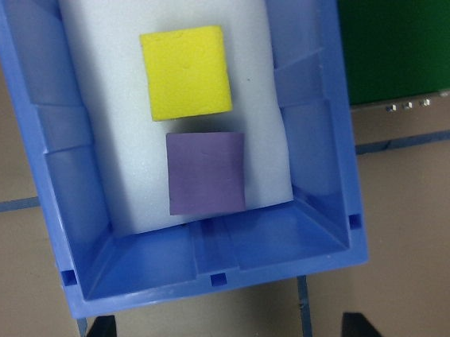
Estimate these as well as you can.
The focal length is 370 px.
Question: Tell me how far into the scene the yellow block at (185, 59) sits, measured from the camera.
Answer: approx. 25.8 centimeters

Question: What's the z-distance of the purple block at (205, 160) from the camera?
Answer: approx. 27.4 centimeters

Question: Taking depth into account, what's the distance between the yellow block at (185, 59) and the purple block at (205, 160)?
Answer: approx. 7.3 centimeters

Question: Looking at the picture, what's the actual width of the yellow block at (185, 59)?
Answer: approx. 5.5 centimeters

